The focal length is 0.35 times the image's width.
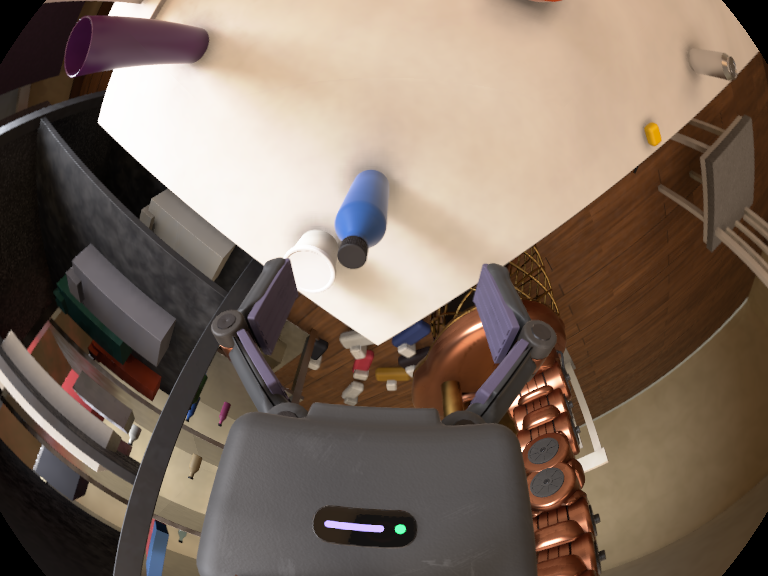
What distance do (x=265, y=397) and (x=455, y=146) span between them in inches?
16.35

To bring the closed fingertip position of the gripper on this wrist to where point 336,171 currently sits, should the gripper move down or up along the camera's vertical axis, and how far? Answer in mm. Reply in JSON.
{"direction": "up", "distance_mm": 184}

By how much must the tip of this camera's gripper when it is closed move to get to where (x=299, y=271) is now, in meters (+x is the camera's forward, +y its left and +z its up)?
(0.299, 0.143, 0.023)

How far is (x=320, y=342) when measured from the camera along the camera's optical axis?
1.759m

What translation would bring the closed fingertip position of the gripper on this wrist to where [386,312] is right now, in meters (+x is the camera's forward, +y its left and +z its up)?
(0.458, -0.005, -0.059)

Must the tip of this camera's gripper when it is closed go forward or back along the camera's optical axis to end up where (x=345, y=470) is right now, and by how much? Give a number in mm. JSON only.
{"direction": "back", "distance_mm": 92}

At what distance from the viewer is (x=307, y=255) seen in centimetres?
41.4

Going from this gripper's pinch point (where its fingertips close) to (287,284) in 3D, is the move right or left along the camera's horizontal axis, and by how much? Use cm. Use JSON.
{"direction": "left", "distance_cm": 4.9}

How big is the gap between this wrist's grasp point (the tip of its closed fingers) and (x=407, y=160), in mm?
320

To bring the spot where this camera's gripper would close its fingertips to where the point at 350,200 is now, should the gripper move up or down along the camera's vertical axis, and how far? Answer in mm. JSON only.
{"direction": "up", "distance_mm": 93}

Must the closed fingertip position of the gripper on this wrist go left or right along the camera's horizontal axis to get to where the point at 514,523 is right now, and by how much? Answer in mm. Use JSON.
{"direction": "right", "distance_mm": 24}

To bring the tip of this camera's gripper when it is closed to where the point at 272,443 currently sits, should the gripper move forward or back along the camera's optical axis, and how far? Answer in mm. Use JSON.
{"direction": "back", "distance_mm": 89}

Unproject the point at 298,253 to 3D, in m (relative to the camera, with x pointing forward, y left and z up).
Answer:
(0.412, 0.137, 0.055)

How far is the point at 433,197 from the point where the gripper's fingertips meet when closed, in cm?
33.3

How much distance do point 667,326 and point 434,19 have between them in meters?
3.426

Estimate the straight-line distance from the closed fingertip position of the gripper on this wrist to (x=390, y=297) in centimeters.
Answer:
43.0

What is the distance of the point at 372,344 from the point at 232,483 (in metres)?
1.850

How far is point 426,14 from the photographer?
0.234 metres

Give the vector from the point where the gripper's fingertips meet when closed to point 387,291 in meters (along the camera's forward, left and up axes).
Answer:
(0.419, -0.007, -0.012)

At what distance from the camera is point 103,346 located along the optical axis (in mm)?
593
